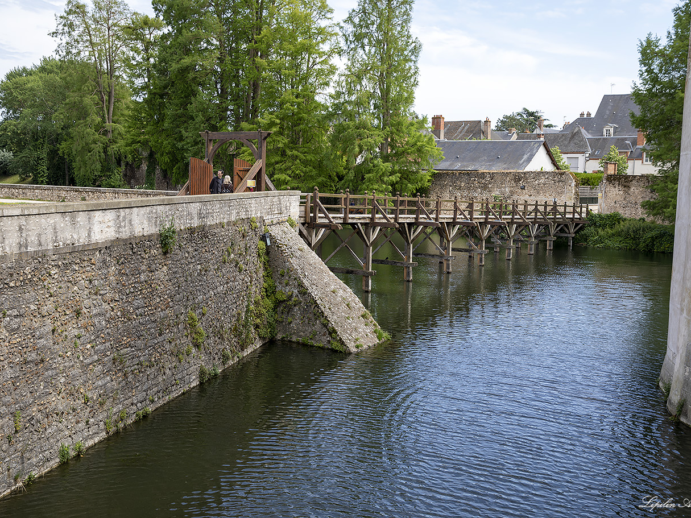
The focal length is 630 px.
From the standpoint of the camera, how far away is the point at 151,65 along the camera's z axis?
31.2 meters

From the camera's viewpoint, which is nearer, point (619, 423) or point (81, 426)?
point (81, 426)

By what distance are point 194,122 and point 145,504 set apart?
77.7 feet

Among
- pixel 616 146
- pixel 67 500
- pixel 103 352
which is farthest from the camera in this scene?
pixel 616 146

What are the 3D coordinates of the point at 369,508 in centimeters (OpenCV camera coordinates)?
(28, 293, 742)

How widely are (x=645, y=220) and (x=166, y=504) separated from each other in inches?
1396

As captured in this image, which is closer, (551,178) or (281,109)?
(281,109)

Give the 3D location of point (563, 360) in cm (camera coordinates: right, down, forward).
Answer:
(463, 214, 1336)

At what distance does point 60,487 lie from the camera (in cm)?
744

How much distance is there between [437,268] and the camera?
26475mm

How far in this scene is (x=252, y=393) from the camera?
10.9m

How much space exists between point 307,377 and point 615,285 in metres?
15.1

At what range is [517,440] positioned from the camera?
929 cm

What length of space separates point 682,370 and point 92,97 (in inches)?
1270

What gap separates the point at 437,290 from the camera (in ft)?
69.5

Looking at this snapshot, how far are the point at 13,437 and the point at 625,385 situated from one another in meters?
10.1

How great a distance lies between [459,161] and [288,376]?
121 feet

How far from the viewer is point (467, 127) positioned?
65.5m

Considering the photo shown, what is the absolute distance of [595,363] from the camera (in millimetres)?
13184

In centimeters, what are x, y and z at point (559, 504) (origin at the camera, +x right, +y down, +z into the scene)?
(258, 295, 758)

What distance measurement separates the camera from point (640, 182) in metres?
38.0

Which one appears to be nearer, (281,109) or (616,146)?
(281,109)

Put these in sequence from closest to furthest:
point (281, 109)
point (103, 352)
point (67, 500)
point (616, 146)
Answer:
point (67, 500), point (103, 352), point (281, 109), point (616, 146)
